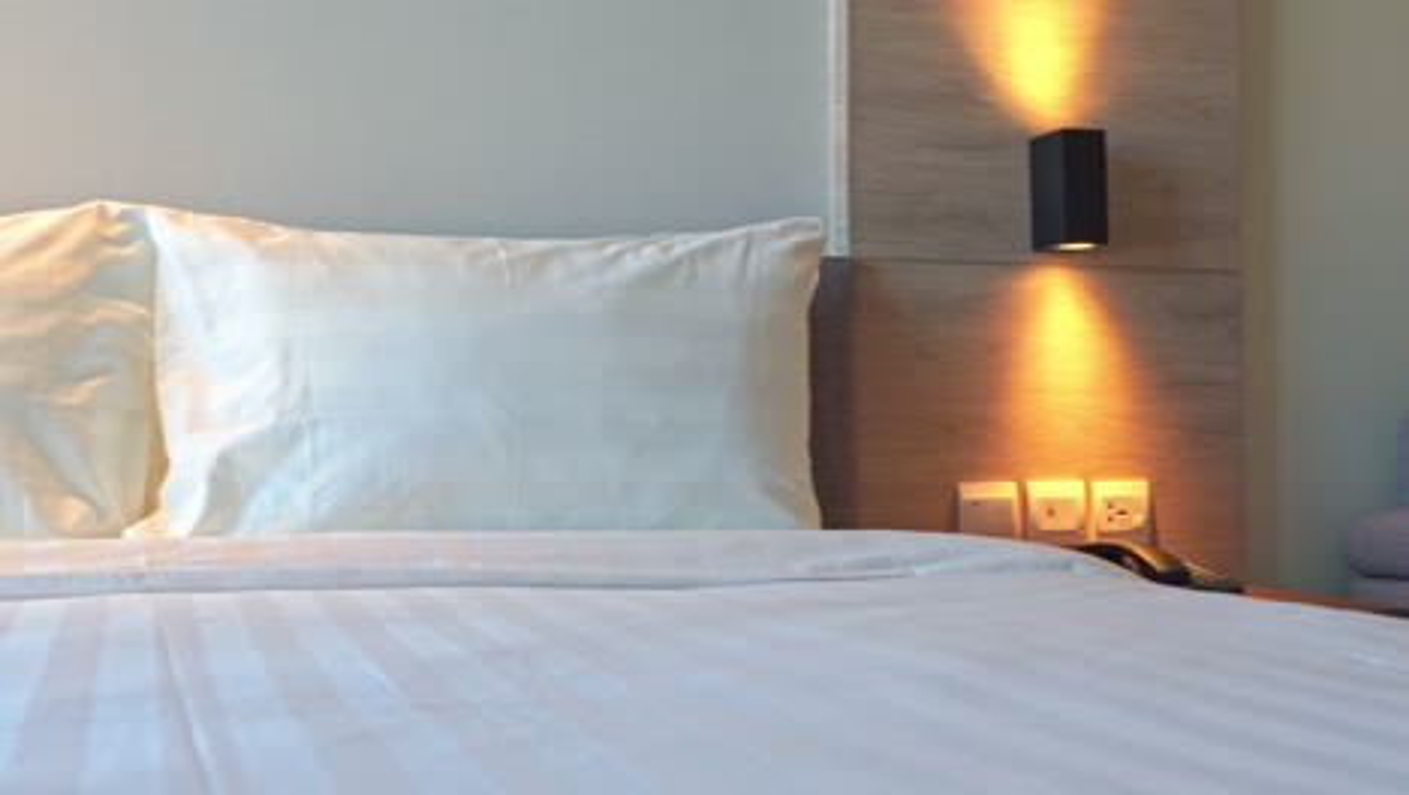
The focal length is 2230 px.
Question: depth of the black wall sconce at (1070,191)
[m] Use a full sentence.
Answer: The picture puts the black wall sconce at (1070,191) at a depth of 2.79 meters.

Question: Estimate the distance from the camera to the large white pillow at (480,380). [m] Use a full sentence.
Answer: The distance between the lens and the large white pillow at (480,380) is 2.41 meters.

Question: Is the gap between the camera and the point at (922,143) smaller than 5.1 meters? Yes or no?
Answer: Yes.

Question: Checking: how far is the large white pillow at (480,380) from the black telephone at (1160,567), in m? Use a full sentence.
Answer: A string stretched from the large white pillow at (480,380) to the black telephone at (1160,567) would measure 0.83 meters.

